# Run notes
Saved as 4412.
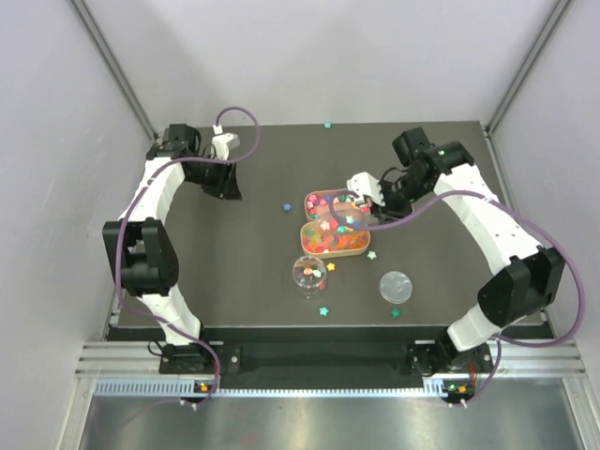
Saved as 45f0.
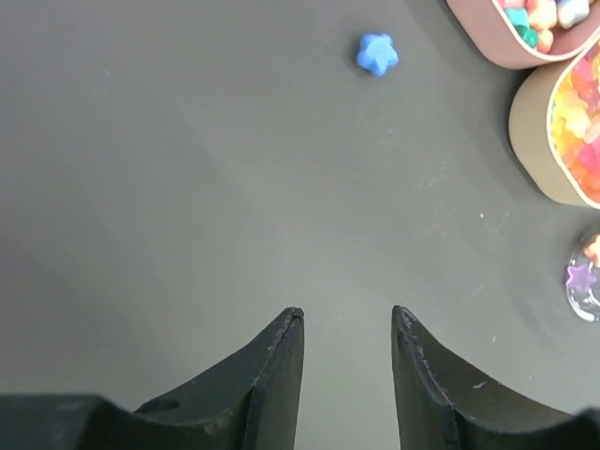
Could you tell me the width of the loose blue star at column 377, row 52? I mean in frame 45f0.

around 2.4 cm

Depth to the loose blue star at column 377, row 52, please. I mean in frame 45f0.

around 26.0 cm

